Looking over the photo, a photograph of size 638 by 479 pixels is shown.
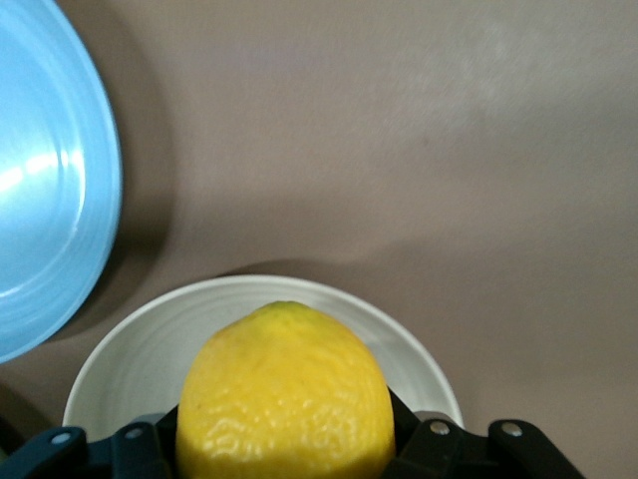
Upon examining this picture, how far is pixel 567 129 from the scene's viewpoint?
18.7 cm

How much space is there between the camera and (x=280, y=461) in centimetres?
8.9

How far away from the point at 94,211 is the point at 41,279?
0.157 ft

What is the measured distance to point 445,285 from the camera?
0.205 metres

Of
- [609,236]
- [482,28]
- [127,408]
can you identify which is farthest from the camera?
[127,408]

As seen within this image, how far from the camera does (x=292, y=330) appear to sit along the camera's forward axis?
11.6 centimetres

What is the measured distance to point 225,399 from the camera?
0.098 m

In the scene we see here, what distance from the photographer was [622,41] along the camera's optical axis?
0.178 m

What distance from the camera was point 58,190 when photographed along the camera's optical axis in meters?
0.190

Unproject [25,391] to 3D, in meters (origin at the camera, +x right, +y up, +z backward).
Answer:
(-0.171, -0.087, -0.221)

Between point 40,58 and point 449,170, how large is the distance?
0.198 meters

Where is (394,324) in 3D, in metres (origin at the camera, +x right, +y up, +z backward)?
(0.037, -0.043, -0.197)

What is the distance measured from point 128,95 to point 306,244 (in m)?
0.113

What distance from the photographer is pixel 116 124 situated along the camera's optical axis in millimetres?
188

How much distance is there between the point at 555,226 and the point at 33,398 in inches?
12.04

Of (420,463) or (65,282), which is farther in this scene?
(65,282)

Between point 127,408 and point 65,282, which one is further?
point 127,408
